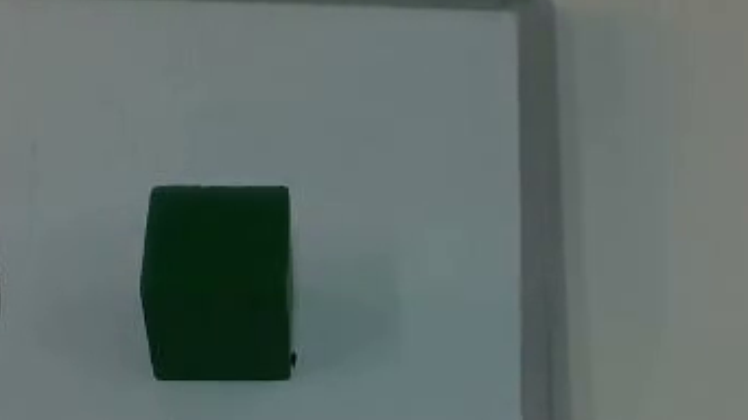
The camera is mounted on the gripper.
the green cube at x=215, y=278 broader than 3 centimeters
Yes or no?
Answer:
yes
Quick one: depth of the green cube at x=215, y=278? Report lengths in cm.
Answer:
43.2 centimeters
